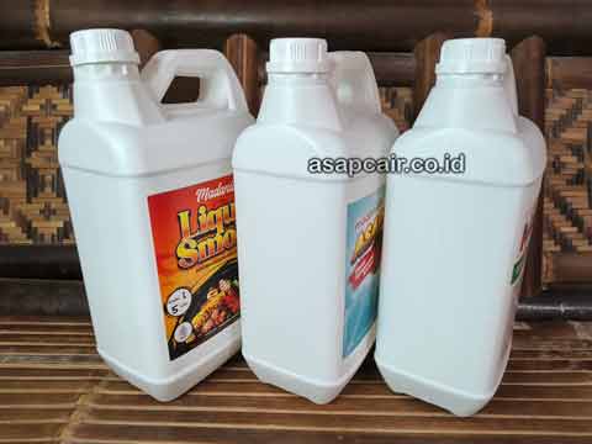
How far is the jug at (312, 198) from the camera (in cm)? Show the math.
Endpoints: (324, 39), (289, 392)
Physical span ≈ 36.1 cm
Apparent span = √((324 − 289)² + (392 − 39)²) = 355 px
Focal length ≈ 390 px
Depth = focal length × physical span / apparent span = 390 × 36.1 / 355 = 39.7 cm
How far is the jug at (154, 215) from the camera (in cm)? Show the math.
Endpoints: (175, 48), (156, 400)
Physical span ≈ 35.7 cm
Apparent span = √((175 − 156)² + (400 − 48)²) = 353 px
Depth = focal length × physical span / apparent span = 390 × 35.7 / 353 = 39.4 cm
